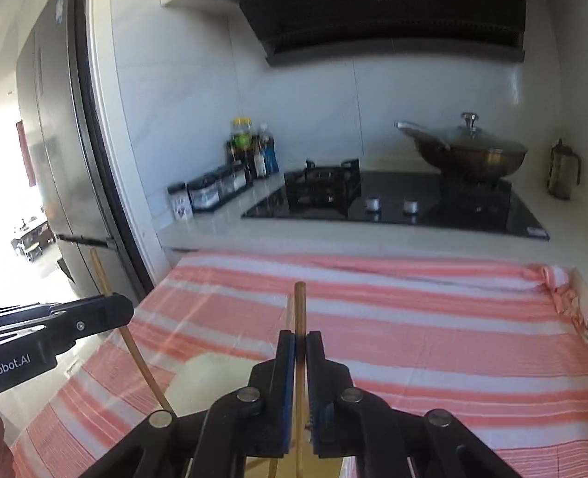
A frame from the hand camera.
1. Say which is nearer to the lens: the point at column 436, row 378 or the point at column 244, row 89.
point at column 436, row 378
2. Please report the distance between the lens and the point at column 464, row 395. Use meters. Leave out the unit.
0.259
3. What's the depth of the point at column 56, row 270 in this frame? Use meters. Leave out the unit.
3.142
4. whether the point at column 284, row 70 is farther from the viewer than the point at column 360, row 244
yes
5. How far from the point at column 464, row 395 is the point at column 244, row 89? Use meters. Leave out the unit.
1.196
